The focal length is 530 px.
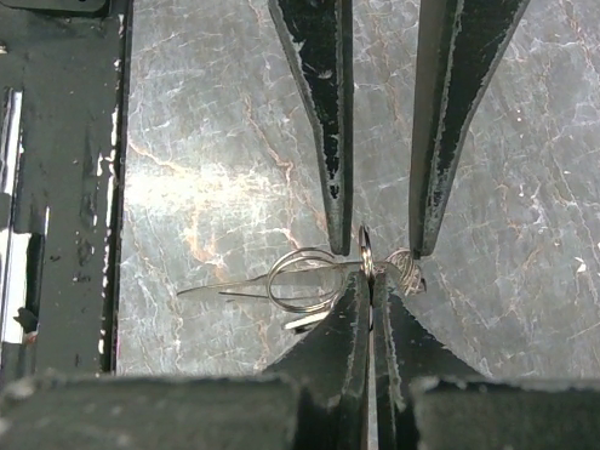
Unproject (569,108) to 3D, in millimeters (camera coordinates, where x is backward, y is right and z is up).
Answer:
(-394, 216, 94)

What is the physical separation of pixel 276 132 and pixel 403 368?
0.319m

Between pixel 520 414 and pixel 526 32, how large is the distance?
445 mm

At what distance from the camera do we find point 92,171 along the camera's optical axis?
0.377 m

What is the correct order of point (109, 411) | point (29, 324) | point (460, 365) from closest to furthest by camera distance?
point (109, 411) → point (460, 365) → point (29, 324)

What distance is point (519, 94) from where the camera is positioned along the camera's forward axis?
0.395 metres

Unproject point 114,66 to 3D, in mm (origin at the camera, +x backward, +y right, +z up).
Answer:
(-390, -128, 112)

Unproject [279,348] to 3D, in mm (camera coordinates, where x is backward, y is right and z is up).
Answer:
(-358, -12, -83)

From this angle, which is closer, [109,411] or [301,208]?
[109,411]

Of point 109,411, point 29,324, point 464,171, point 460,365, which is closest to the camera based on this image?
point 109,411

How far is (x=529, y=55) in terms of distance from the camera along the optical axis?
40.1cm

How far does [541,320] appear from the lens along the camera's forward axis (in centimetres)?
36.3

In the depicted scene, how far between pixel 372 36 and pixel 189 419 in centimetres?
40.4

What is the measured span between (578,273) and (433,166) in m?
0.314

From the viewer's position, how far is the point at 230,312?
36.2cm

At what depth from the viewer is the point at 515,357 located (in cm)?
35.8

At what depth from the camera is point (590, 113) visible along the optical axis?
1.290ft

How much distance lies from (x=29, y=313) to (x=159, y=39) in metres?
0.206

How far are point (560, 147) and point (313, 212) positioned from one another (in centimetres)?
20.2

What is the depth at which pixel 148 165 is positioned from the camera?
379 mm

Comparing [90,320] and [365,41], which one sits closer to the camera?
[90,320]

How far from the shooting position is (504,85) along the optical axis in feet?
1.298

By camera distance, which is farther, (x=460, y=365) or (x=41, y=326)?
(x=41, y=326)
